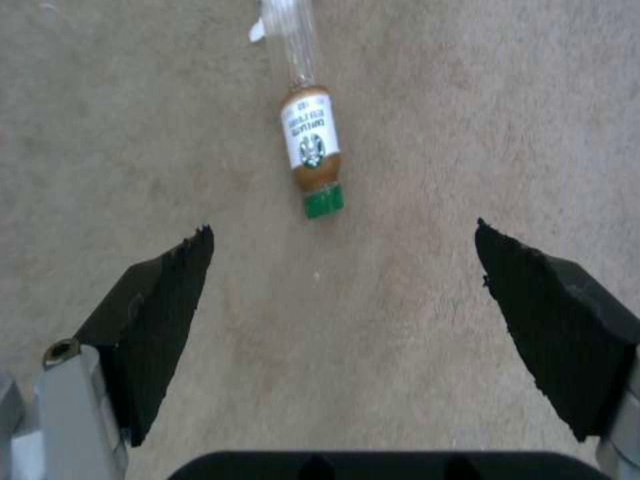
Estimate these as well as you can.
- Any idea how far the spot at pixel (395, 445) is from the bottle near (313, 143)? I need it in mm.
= 261
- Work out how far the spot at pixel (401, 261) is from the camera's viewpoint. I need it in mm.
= 368
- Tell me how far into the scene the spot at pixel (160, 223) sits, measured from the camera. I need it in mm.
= 315
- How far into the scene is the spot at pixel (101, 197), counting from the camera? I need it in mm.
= 306
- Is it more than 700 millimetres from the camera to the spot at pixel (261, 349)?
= Nope
